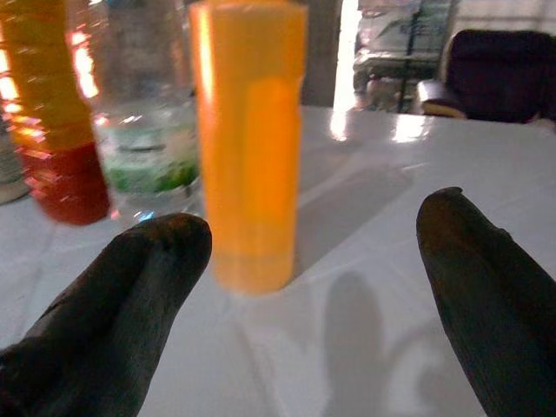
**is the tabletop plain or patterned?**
plain, with shiny reflections

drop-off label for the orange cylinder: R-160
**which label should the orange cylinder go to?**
it should go to R-160.

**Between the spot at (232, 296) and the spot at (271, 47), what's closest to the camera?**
spot at (271, 47)

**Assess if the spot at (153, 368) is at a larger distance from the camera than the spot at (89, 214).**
no

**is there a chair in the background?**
yes, there's a dark chair behind the table.

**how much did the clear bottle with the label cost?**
can't tell from the photo

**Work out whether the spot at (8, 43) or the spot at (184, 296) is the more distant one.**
spot at (8, 43)

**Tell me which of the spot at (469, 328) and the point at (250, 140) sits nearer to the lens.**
spot at (469, 328)

